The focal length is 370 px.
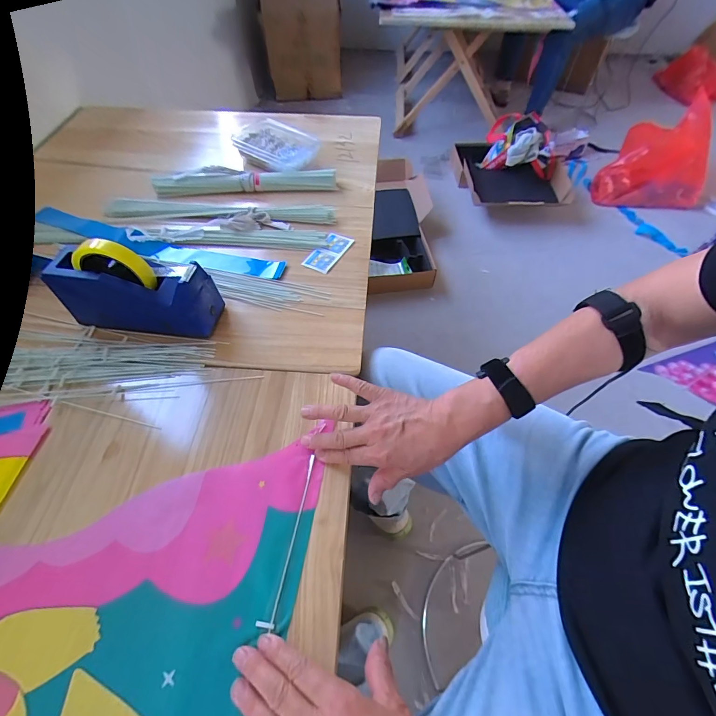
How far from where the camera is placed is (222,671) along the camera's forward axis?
32.6cm

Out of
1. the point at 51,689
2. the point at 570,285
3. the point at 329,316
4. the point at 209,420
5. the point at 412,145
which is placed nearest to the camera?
the point at 51,689

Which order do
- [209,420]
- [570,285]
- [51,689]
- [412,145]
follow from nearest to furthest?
1. [51,689]
2. [209,420]
3. [570,285]
4. [412,145]

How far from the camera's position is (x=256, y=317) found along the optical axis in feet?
1.844

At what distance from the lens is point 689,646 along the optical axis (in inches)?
8.38

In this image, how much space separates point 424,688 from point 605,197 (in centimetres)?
175.5

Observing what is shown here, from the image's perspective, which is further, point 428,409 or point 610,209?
point 610,209

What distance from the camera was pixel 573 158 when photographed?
5.527 ft

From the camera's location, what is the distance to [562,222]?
4.777ft

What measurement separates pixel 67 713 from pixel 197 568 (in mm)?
136

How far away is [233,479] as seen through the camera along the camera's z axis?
41.8 centimetres

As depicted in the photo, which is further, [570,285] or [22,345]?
[570,285]

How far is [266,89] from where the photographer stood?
2006mm

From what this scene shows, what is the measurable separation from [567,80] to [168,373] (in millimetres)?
2382

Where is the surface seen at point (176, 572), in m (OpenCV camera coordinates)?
(-0.182, 0.215, 0.370)

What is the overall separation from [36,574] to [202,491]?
0.548 feet

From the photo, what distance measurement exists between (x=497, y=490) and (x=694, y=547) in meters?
0.208

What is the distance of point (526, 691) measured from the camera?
31.7 centimetres

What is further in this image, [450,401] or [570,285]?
[570,285]

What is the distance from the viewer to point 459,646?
2.429 ft

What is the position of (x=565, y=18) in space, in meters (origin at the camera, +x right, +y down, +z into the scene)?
(0.818, -1.336, 1.453)

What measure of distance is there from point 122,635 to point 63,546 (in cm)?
11.3

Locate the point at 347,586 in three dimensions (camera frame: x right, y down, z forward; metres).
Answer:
(-0.024, 0.491, 0.791)
